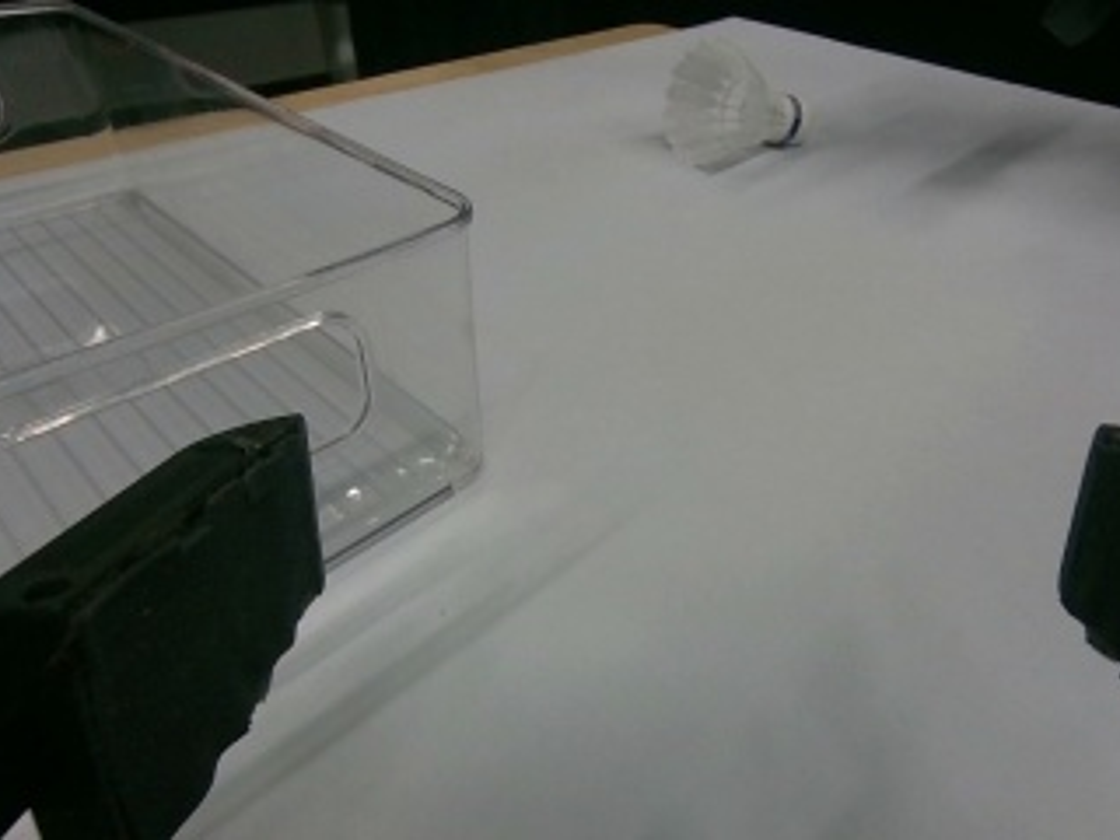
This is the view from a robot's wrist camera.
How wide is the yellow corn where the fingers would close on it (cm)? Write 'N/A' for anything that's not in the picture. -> N/A
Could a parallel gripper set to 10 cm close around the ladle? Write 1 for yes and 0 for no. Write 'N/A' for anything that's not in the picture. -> N/A
